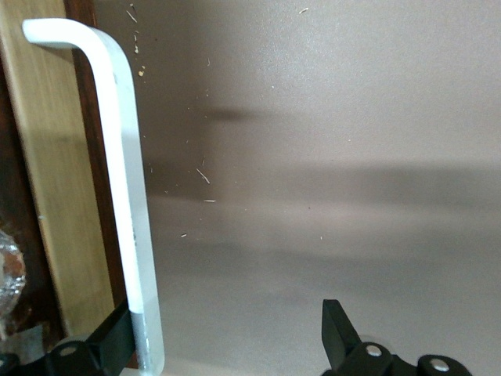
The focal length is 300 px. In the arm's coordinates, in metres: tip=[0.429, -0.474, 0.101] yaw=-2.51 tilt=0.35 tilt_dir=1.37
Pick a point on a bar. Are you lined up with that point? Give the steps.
Bar: pixel (126, 197)
Spot straight below the gripper: (273, 223)
Error right in the image ≈ -0.031 m
Error up in the image ≈ 0.072 m
Image right, in the arm's axes = (cos(yaw), sin(yaw)) = (cos(-2.51), sin(-2.51)) = (-0.807, -0.590)
Image up, in the arm's axes = (-sin(yaw), cos(yaw)) = (0.590, -0.807)
Move = error right × image right + error up × image up = -0.031 × (-0.807, -0.590) + 0.072 × (0.590, -0.807) = (0.067, -0.040) m
Goal = tip + move = (0.429, -0.474) + (0.067, -0.040) = (0.496, -0.514) m
Distance to move = √(0.067² + (-0.040)²) = 0.078 m
Lined up (within 0.02 m)? 0.078 ≥ 0.02, so no
